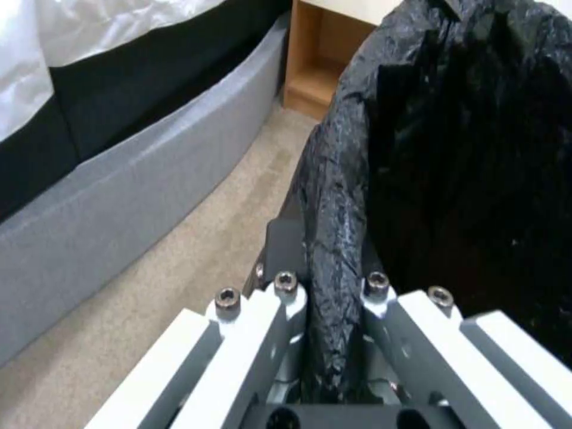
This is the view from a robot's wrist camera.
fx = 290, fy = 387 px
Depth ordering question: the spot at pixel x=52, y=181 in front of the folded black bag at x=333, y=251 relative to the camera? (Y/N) N
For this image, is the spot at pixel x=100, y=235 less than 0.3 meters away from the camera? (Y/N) N
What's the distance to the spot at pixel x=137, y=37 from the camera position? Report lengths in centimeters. Approximately 46.3 centimeters
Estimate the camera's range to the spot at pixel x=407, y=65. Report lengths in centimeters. Approximately 14.3 centimeters
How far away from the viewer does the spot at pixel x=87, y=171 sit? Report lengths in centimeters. Approximately 46.4 centimeters
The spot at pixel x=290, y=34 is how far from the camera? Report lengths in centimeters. Approximately 91.4 centimeters
